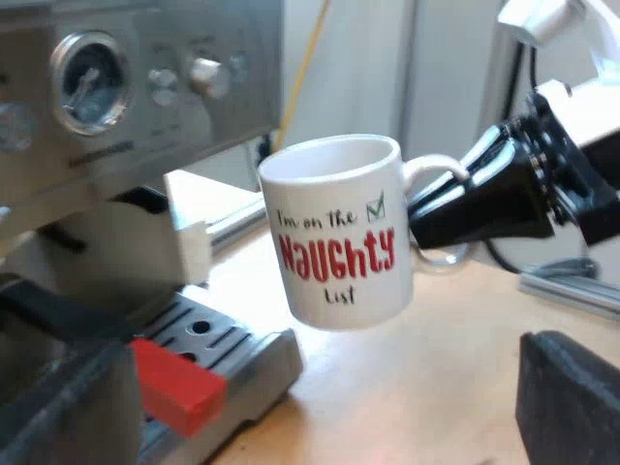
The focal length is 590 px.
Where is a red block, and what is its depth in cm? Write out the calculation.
Pixel: (184, 394)
Endpoints: (156, 417), (184, 360)
Apparent span = √((184 − 156)² + (417 − 360)²) = 64 px
Actual span ≈ 2.4 cm
Depth = focal length × actual span ÷ apparent span = 590 × 2.4 ÷ 64 = 22.1 cm
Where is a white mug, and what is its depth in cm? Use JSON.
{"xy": [334, 191], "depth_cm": 29.8}
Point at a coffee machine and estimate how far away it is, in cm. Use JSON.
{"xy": [123, 91], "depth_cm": 28.5}
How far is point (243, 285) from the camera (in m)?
0.642
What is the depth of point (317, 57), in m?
1.477
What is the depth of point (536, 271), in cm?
65.5
